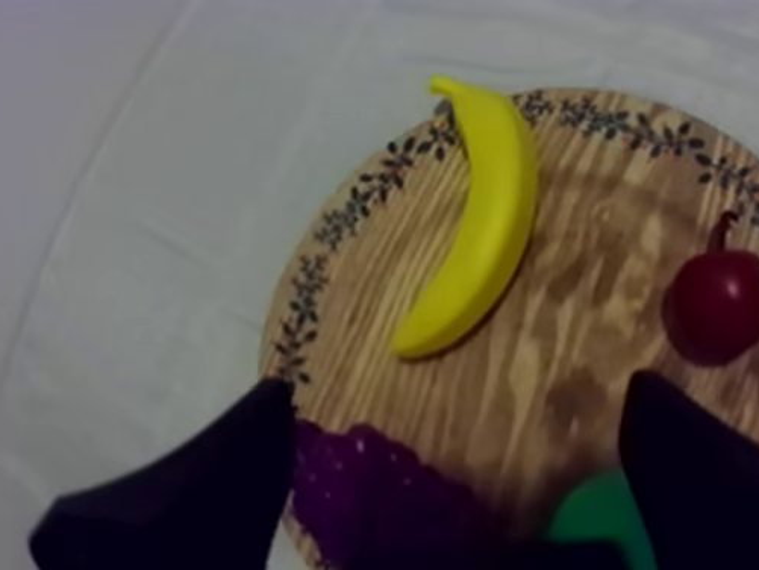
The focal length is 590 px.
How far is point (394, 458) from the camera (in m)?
0.27
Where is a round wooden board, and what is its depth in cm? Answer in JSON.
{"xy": [502, 408], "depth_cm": 29.7}
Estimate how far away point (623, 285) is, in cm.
29.3
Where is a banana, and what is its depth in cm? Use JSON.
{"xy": [467, 285], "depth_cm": 28.7}
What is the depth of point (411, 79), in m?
0.38
